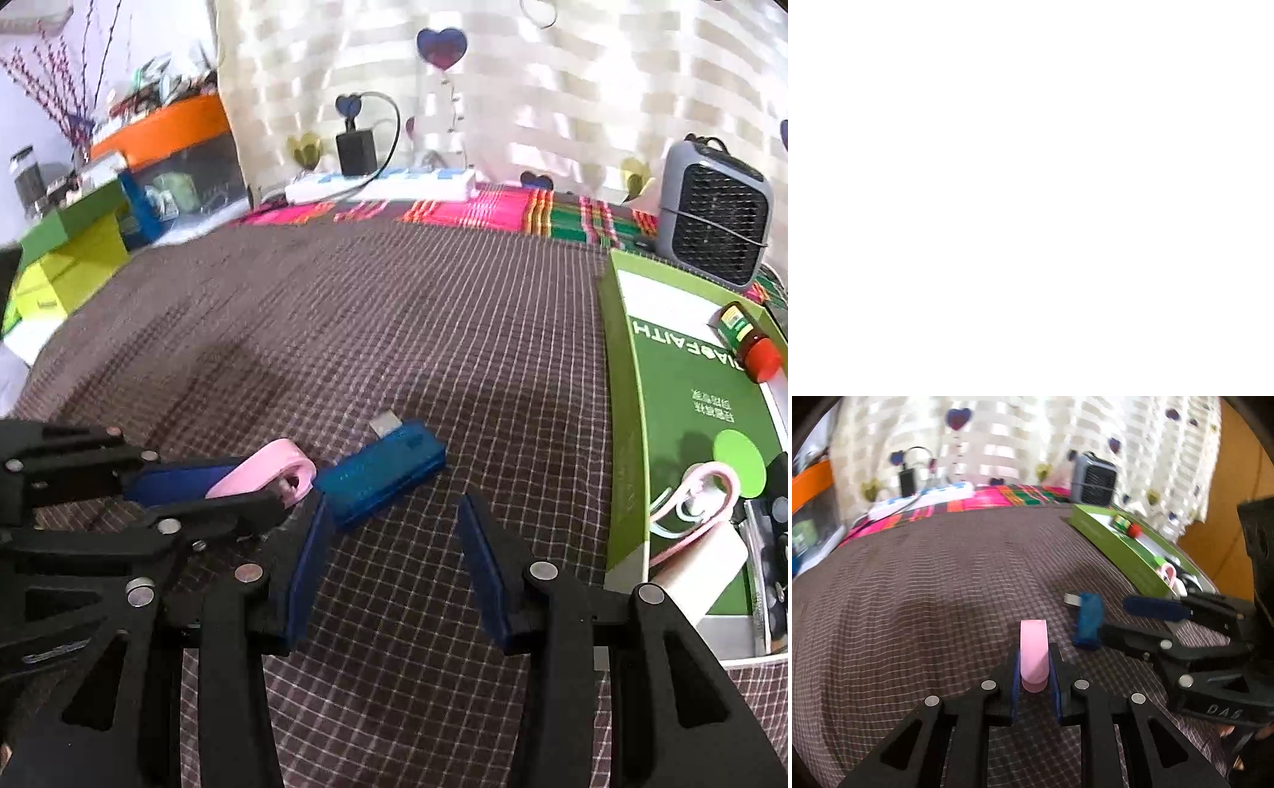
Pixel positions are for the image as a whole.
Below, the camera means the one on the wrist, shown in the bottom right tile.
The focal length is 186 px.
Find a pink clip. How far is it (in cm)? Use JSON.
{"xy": [1033, 655], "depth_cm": 10.8}
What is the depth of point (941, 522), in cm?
25.2
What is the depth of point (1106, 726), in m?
0.050
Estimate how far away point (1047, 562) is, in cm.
20.8
